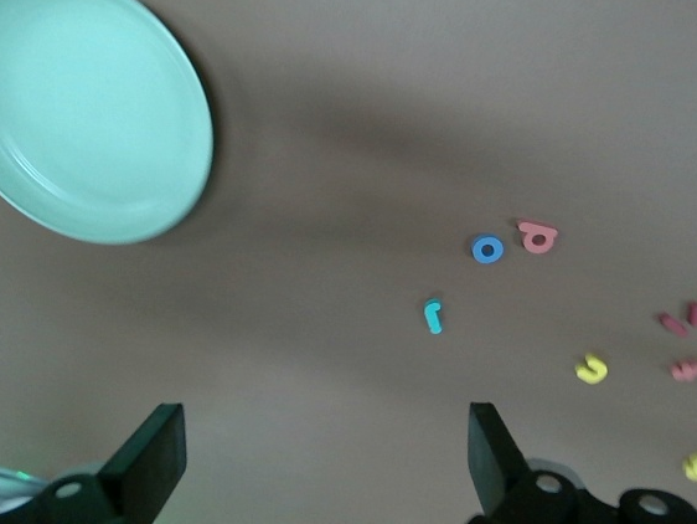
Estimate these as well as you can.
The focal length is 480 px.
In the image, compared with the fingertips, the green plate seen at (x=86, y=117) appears higher.
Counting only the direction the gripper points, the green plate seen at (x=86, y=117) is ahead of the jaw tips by 22.0 centimeters.
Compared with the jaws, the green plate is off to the left.
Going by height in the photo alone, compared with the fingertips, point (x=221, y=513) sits lower.
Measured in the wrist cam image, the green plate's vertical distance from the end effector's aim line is 13.2 centimeters up.
